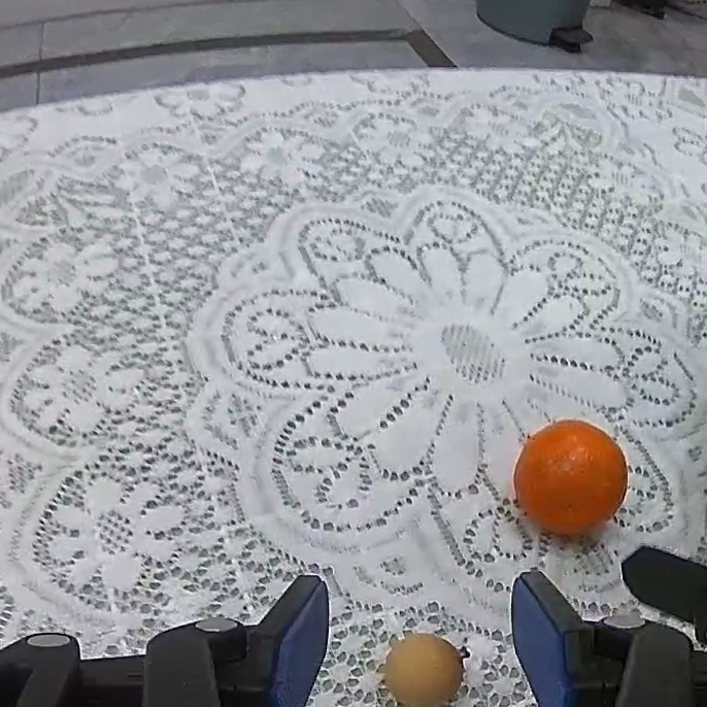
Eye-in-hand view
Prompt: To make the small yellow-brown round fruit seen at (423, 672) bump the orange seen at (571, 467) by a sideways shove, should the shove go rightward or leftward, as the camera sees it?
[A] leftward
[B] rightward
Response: B

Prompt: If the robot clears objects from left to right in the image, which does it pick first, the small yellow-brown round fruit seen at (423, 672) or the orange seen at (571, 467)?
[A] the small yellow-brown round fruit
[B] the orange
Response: A

